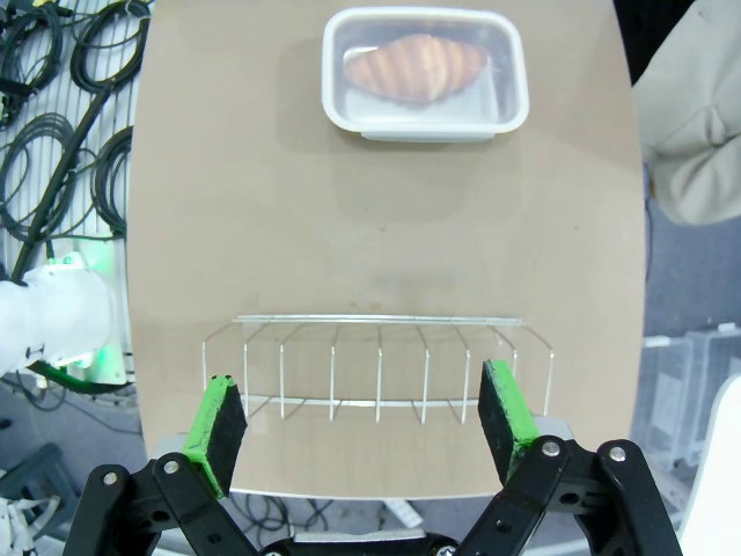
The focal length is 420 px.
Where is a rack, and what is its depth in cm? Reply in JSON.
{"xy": [410, 361], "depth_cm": 42.9}
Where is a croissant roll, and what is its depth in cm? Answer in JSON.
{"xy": [418, 68], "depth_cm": 36.7}
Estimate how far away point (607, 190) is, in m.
0.420
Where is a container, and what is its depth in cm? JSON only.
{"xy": [490, 104], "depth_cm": 42.0}
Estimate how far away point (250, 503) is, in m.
1.637
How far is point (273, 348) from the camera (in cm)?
43.4
